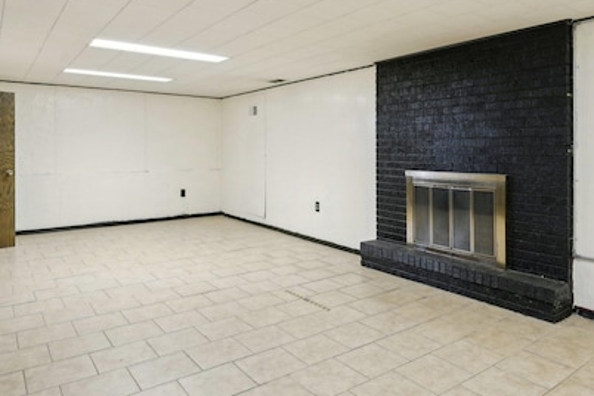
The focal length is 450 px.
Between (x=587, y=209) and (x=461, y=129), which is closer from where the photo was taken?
(x=587, y=209)

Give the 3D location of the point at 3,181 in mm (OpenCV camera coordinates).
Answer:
(-4389, -290, 7218)

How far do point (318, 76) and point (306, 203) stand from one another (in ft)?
7.00

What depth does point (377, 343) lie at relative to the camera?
12.1 feet

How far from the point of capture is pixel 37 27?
455 centimetres

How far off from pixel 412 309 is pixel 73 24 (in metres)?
4.28

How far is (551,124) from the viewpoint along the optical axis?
4.07 metres

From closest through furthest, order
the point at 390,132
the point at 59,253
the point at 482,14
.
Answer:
the point at 482,14, the point at 390,132, the point at 59,253

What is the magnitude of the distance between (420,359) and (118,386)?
6.78 feet

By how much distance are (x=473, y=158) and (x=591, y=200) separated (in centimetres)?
122

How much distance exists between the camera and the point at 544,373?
3146mm

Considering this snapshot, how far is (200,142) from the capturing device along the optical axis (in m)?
10.3

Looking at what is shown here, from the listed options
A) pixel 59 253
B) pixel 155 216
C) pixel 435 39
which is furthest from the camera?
pixel 155 216

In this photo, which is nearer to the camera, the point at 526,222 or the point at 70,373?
the point at 70,373

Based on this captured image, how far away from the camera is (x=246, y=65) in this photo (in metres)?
6.32

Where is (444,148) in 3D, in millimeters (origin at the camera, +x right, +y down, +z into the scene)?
(1712, -578, 5125)

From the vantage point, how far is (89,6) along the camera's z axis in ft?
12.6

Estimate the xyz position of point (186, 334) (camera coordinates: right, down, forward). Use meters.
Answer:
(-0.90, 1.12, 3.99)

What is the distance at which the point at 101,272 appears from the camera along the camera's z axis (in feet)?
19.7

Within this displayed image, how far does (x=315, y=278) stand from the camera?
5.54 m

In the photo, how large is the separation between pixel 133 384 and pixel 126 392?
94 mm

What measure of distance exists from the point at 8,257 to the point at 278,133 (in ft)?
14.7

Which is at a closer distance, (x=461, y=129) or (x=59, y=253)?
(x=461, y=129)
